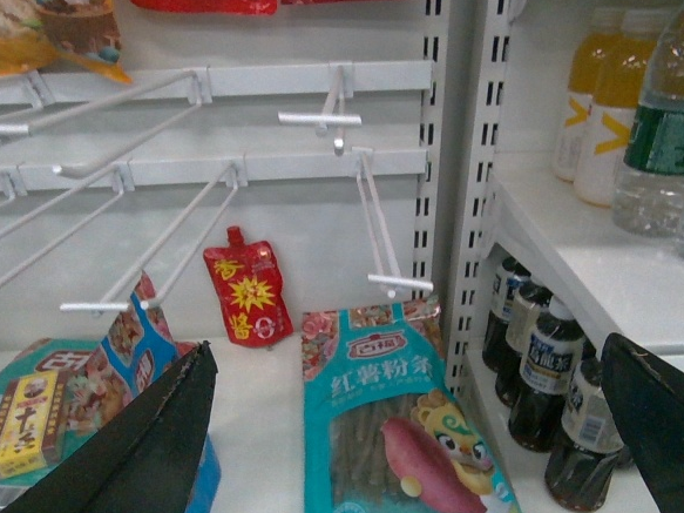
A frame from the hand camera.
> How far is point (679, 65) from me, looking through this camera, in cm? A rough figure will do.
approx. 35 cm
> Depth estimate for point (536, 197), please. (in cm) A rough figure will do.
approx. 51 cm
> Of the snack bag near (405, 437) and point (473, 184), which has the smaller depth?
the snack bag near (405, 437)
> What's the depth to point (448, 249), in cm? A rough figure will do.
approx. 69 cm
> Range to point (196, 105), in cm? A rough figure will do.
approx. 49 cm
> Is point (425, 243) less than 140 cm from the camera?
yes
